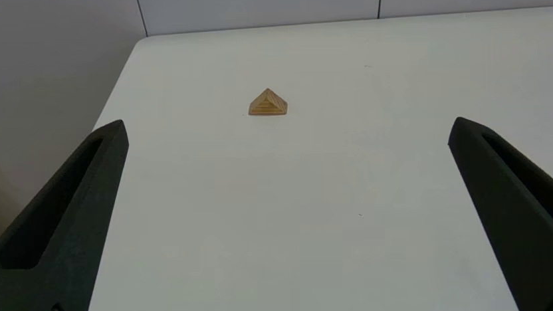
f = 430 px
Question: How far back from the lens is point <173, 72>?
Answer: Point <173, 72> sits about 629 mm away.

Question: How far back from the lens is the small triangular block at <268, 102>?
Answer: The small triangular block at <268, 102> sits about 535 mm away.

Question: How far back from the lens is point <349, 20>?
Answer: Point <349, 20> sits about 727 mm away.

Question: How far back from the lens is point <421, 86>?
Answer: Point <421, 86> sits about 569 mm away.

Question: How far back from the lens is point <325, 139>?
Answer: Point <325, 139> sits about 499 mm away.

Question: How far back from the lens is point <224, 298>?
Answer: Point <224, 298> sits about 353 mm away.

